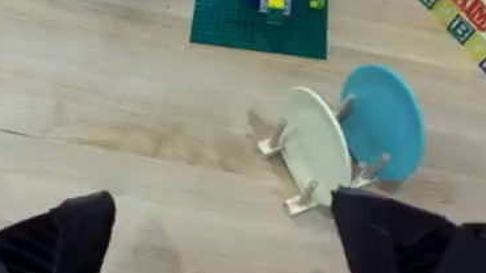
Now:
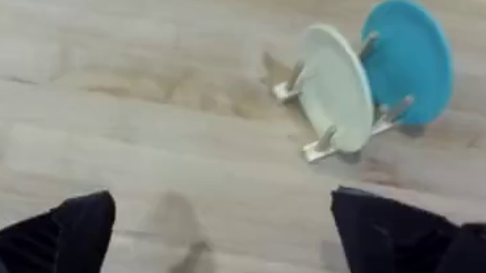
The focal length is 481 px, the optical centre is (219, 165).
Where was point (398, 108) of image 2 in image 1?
[375, 165]
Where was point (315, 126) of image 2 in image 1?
[297, 181]
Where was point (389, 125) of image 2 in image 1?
[367, 181]
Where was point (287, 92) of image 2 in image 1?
[270, 148]
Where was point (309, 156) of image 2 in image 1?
[291, 210]
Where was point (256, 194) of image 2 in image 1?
[241, 247]
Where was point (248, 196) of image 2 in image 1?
[233, 248]
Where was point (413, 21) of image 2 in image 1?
[387, 85]
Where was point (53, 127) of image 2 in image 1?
[43, 179]
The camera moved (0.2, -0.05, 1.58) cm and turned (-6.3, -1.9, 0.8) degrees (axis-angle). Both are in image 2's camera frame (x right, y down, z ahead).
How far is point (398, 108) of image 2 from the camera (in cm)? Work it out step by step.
Match in image 1: (375, 165)
Lens distortion: small
Corrected for the turn = (375, 165) rotated by (6.3, 1.9, -0.8) degrees = (394, 109)
Shift in x = 394 - 398 = -4 px, too small to triangulate
Depth by eye ~ 42.8 cm
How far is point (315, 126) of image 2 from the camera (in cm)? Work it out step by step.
Match in image 1: (297, 181)
Lens distortion: small
Corrected for the turn = (297, 181) rotated by (6.3, 1.9, -0.8) degrees = (314, 127)
Shift in x = 314 - 315 = -1 px, too small to triangulate
Depth by eye ~ 47.1 cm
